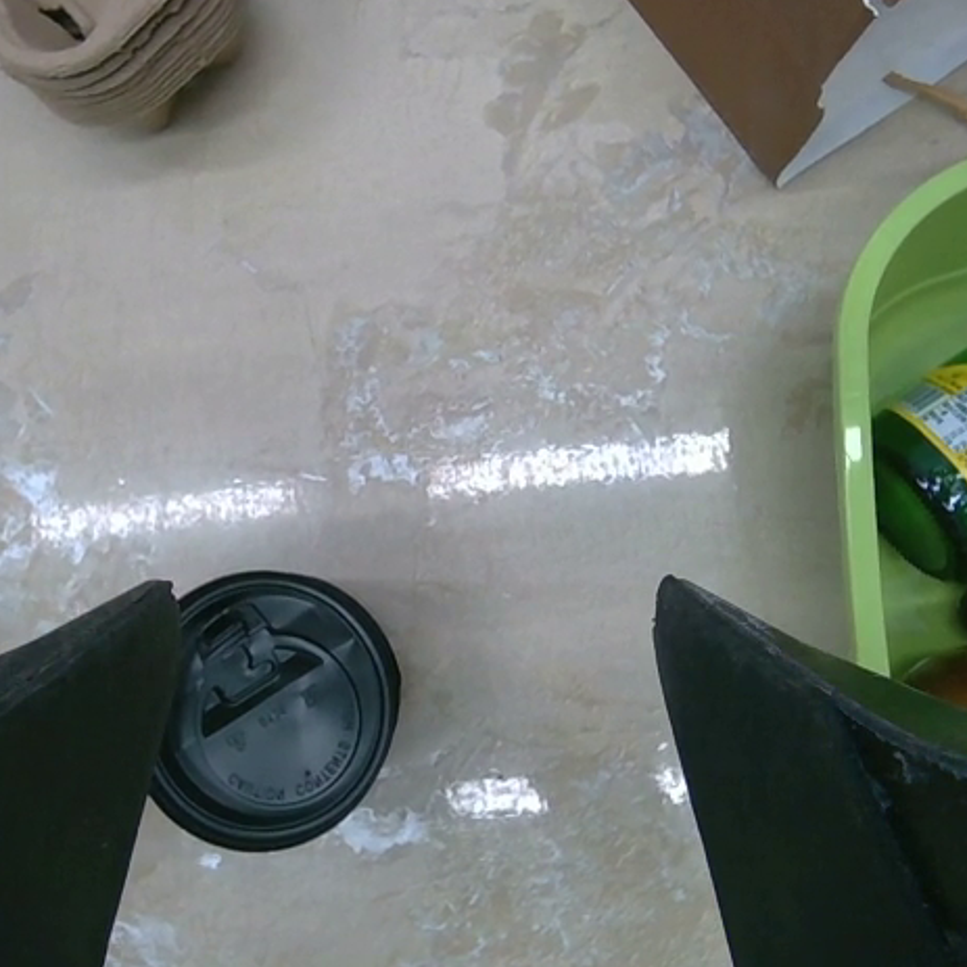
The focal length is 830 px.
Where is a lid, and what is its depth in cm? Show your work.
Position in the image: (276, 738)
Edges: (259, 848), (301, 578)
Size in the image = √((301 − 259)² + (848 − 578)²) = 273 px
Actual size ≈ 9.1 cm
Distance = focal length × actual size / size in the image = 830 × 9.1 / 273 = 27.7 cm
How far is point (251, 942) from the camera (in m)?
0.34
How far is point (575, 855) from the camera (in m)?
0.32
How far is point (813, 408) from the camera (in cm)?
31.9
